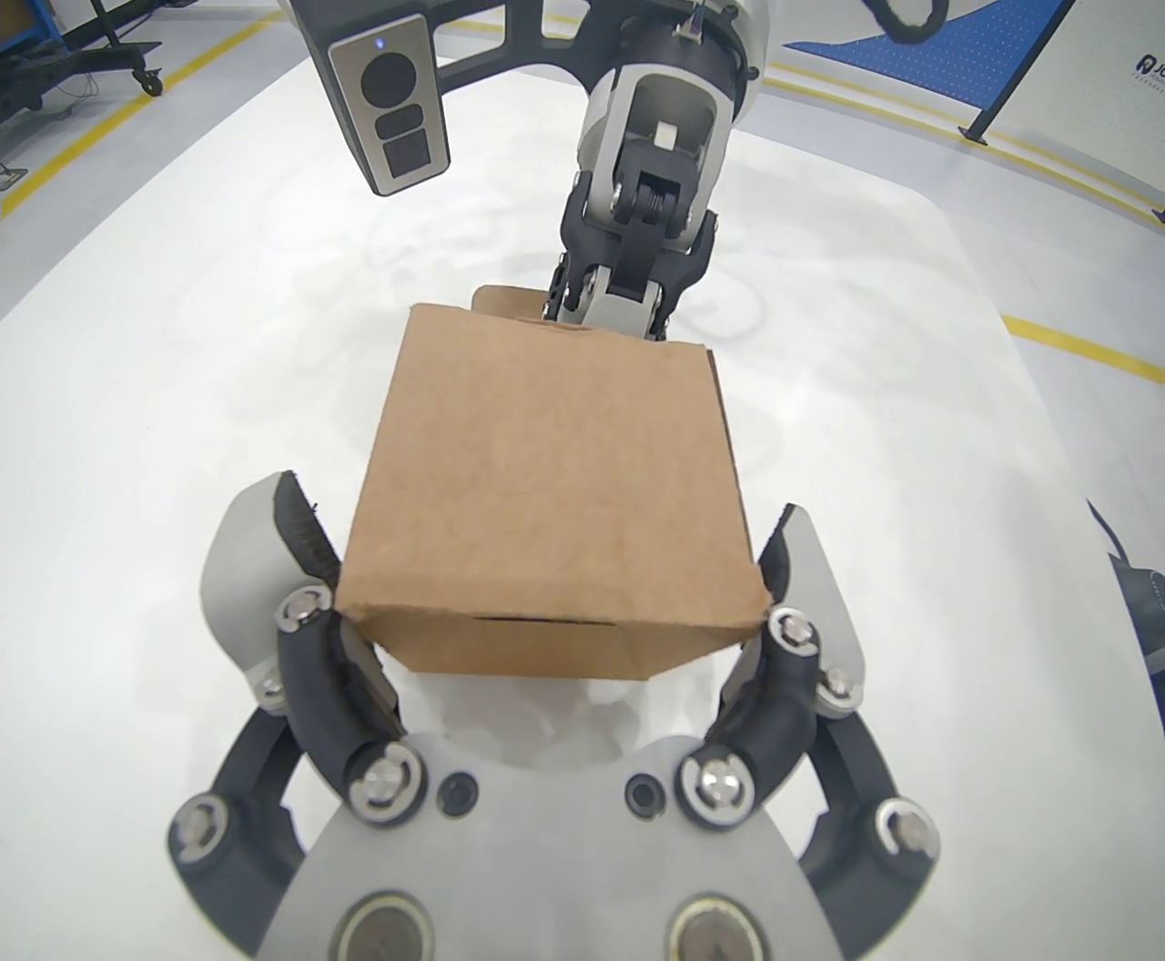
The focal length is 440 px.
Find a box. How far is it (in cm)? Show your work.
Location: (555, 482)
Edge pixels: (365, 479), (747, 535)
Apparent size = √((747 − 365)² + (535 − 479)²) = 386 px
Actual size ≈ 8.1 cm
Depth = focal length × actual size / apparent size = 440 × 8.1 / 386 = 9.2 cm
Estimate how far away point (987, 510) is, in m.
0.22
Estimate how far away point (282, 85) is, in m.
0.32
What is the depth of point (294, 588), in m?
0.08
